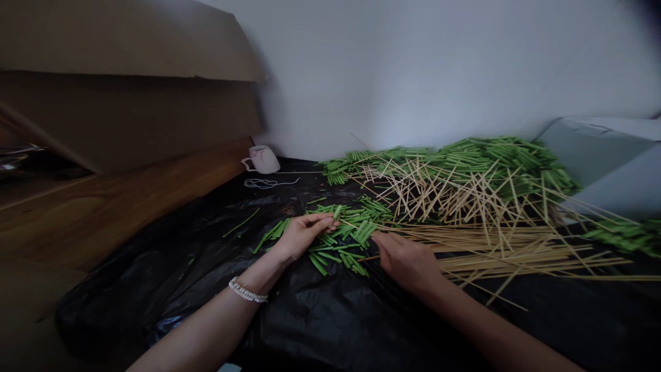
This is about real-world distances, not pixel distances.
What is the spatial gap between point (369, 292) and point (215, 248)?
0.32 meters

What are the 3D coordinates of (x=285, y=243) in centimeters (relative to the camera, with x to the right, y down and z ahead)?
(-8.0, 11.6, 25.7)

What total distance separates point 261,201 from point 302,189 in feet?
0.42

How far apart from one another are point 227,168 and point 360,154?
0.46 meters

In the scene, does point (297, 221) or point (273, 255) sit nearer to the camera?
point (273, 255)

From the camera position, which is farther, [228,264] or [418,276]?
[228,264]

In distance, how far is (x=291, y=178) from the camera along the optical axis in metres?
0.59

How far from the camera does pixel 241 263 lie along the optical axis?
0.30 metres

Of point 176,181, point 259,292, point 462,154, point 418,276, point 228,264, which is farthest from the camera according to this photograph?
point 176,181

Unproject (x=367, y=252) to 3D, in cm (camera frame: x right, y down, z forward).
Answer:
(5.9, 16.3, 30.7)

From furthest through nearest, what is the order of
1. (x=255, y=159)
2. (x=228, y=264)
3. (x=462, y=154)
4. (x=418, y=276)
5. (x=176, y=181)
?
(x=255, y=159) > (x=176, y=181) > (x=462, y=154) > (x=228, y=264) > (x=418, y=276)

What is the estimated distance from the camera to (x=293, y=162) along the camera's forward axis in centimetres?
66.4

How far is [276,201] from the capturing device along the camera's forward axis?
466 millimetres

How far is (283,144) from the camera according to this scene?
2.087 feet

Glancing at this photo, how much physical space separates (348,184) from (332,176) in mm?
69

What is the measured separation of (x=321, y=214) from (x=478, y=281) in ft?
0.94

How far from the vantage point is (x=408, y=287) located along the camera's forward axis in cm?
21.3

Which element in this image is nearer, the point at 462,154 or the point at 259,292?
the point at 259,292

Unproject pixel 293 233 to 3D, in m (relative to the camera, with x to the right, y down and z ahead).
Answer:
(-0.072, 0.101, 0.271)

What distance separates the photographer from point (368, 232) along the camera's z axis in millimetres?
282

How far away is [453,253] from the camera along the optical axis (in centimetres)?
30.5

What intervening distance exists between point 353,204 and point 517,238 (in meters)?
0.34

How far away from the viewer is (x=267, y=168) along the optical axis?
598 millimetres
